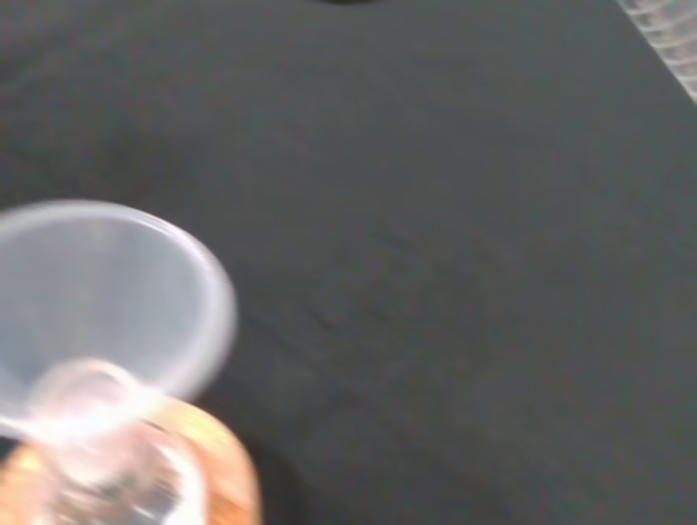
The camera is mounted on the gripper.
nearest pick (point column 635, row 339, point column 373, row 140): point column 635, row 339
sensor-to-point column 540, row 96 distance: 17 inches
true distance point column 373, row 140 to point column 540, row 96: 3 inches
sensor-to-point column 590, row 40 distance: 18 inches
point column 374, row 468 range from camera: 12 inches
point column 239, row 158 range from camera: 16 inches
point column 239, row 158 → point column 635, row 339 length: 7 inches
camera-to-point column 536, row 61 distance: 18 inches
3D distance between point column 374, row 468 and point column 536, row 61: 9 inches
